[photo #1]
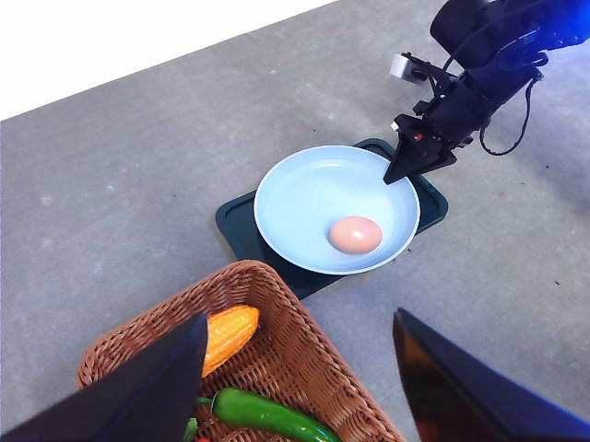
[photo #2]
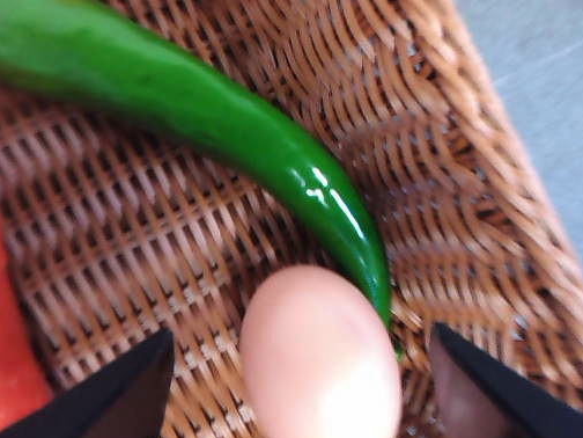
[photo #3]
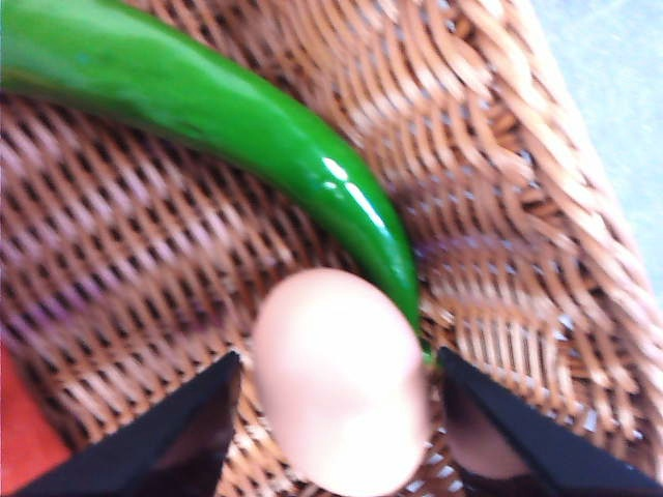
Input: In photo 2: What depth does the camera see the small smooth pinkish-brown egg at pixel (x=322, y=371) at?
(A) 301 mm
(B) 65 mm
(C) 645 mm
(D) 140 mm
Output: D
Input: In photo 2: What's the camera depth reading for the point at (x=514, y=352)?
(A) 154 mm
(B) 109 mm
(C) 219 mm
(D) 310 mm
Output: A
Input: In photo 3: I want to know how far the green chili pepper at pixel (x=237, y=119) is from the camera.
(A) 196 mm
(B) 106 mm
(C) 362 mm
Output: B
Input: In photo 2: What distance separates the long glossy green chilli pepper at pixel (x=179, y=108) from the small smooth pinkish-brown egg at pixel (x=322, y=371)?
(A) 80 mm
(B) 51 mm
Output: A
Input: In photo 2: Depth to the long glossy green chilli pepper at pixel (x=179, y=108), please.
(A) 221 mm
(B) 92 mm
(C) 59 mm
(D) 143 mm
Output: D
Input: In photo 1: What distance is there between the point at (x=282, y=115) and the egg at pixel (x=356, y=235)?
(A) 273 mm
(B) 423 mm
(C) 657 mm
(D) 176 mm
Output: A
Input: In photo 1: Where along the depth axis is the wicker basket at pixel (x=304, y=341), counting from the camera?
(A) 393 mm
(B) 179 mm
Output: A
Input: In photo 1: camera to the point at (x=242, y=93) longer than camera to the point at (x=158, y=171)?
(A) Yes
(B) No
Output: A
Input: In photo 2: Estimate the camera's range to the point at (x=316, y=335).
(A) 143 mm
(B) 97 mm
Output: A
